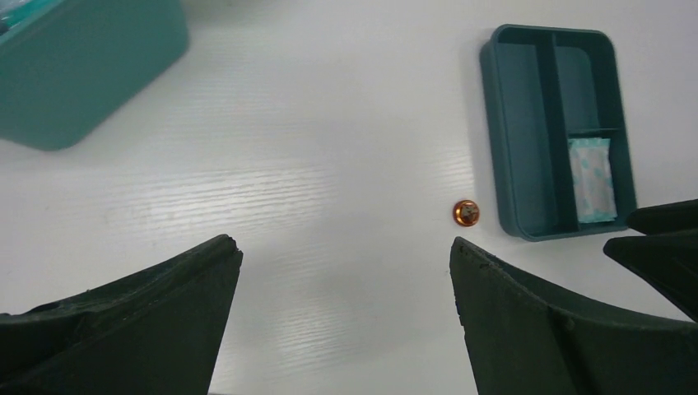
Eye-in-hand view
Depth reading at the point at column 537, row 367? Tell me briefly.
I'd say 3.0 inches.
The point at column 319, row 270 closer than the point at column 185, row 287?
No
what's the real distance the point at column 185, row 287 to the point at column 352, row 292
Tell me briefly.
The distance is about 8.9 inches.
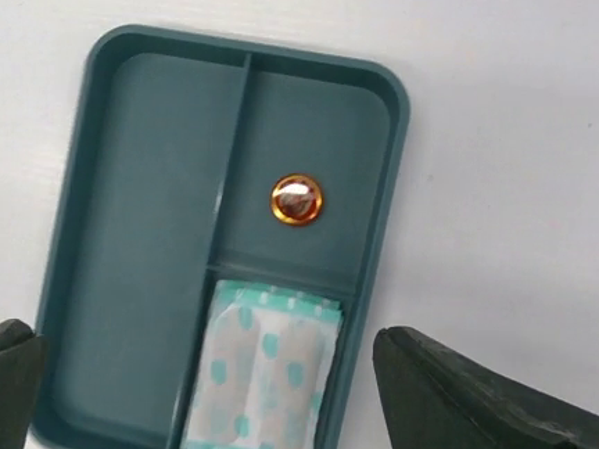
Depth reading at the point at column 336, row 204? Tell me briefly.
I'd say 12.1 inches.
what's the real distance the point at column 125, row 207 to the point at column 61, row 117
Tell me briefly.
The distance is about 2.4 inches.
